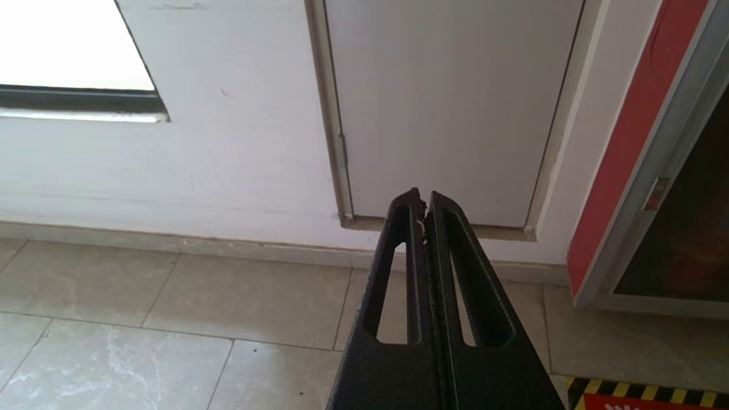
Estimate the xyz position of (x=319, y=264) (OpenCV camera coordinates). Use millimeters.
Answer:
(-144, 193, 1500)

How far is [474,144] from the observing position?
44.64 inches

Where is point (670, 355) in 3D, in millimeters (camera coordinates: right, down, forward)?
(828, 407, 1184)

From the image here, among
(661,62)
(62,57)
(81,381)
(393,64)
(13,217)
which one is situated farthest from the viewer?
(13,217)

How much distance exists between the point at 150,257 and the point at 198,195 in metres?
0.364

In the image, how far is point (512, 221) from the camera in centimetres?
129.5

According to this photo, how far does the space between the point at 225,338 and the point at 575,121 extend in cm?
110.0

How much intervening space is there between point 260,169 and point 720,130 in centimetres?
102.3

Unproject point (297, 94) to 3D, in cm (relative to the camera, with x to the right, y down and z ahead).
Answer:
(-15.2, -25.5, 108.2)

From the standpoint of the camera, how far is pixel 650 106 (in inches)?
32.12

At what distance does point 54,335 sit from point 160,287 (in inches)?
12.71

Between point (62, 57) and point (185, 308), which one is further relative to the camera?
point (185, 308)

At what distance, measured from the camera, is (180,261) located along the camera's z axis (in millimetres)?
1558

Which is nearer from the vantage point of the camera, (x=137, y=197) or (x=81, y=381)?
(x=81, y=381)

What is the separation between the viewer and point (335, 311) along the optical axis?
54.24 inches

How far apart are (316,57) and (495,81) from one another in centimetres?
39.5

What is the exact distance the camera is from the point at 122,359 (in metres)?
1.329

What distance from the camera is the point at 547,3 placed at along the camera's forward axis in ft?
2.881

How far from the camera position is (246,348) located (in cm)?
131.8

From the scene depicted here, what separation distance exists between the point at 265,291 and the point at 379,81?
756 mm

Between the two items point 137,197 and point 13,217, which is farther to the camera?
point 13,217

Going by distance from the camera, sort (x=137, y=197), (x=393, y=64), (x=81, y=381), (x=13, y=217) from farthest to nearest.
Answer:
(x=13, y=217)
(x=137, y=197)
(x=81, y=381)
(x=393, y=64)

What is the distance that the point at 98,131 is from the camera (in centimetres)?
126.7
